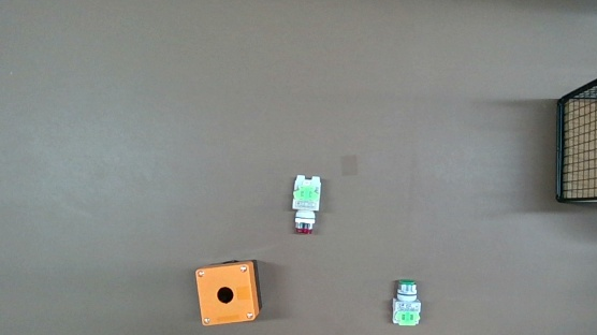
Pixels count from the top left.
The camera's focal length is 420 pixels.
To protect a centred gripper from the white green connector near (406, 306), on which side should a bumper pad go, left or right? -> right
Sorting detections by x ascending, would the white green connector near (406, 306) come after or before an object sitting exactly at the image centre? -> after
